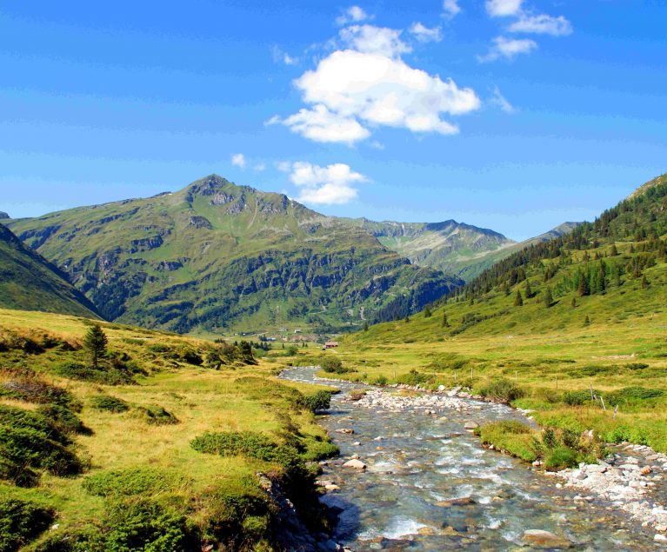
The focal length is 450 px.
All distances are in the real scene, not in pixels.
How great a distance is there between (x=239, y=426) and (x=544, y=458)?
69.5 feet

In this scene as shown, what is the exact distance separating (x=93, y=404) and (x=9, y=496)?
1817cm

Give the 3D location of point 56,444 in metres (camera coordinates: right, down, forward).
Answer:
(-12.07, 7.34, 19.58)

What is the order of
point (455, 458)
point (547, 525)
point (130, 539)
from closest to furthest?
point (130, 539)
point (547, 525)
point (455, 458)

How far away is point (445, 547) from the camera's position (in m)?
19.2

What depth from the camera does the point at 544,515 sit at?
22.3 meters

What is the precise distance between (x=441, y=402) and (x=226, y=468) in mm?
44145

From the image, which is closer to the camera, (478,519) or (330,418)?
(478,519)

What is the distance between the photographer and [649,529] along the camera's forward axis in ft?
65.1

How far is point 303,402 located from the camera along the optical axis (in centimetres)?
5322

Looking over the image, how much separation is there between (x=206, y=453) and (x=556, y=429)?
26.0 meters

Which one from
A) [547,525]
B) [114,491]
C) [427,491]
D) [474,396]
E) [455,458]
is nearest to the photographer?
[114,491]

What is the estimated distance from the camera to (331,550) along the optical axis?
18031 millimetres

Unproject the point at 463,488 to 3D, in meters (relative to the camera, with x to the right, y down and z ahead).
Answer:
(7.68, 12.54, 26.48)

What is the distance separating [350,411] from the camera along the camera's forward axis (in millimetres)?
54531

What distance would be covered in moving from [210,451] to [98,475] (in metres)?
7.11

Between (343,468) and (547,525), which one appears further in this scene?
(343,468)

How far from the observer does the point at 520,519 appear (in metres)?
22.0

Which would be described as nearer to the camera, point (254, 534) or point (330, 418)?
point (254, 534)

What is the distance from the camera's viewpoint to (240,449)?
2462cm

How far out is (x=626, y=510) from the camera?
72.1 feet

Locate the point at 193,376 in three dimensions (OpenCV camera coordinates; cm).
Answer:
(-2149, 1548, 6906)

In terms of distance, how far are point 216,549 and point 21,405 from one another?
15388mm
